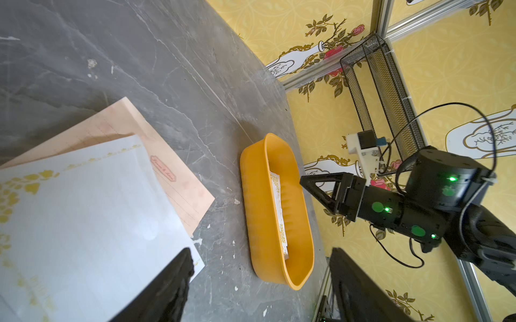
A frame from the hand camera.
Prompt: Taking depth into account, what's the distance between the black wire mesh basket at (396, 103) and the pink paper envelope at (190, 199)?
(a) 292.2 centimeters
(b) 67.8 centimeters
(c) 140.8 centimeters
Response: b

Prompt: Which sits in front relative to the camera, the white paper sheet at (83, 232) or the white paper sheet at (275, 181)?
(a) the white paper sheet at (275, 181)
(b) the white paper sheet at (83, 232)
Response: b

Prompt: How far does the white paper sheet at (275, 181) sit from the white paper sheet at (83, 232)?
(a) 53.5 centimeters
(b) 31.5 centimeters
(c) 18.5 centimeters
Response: b

